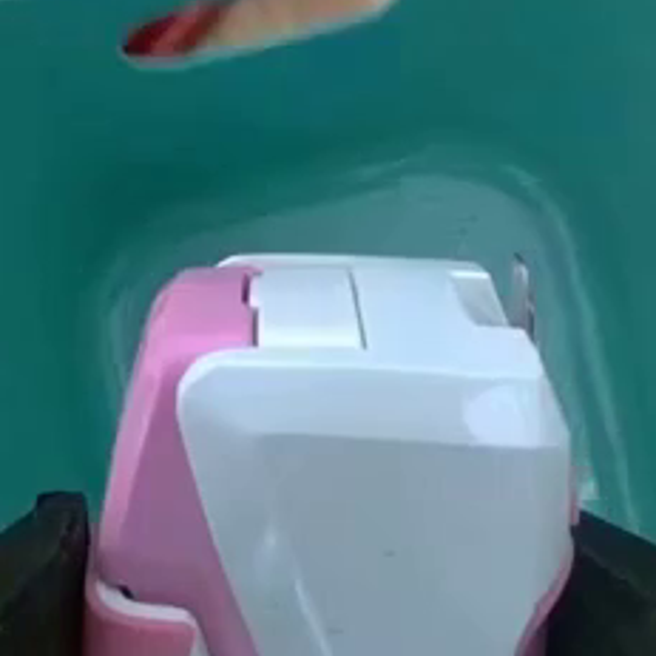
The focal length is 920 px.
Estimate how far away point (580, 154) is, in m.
0.241
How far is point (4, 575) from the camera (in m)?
0.082
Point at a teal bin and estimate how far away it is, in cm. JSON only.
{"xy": [589, 117], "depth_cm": 22.4}
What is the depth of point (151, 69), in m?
0.206
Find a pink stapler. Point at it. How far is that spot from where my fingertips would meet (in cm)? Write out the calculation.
Where the fingertips would meet: at (311, 545), depth ≈ 11.0 cm
Pink stapler: at (336, 546), depth ≈ 8.2 cm
Forward = object depth - fingertip depth = 8.2 - 11.0 = -2.8 cm
Right of the fingertips ≈ 0.0 cm
Down from the fingertips ≈ -0.5 cm
Distance = sqrt(forward^2 + right^2 + down^2) = sqrt((-2.8)^2 + 0.0^2 + (-0.5)^2) = 2.8 cm
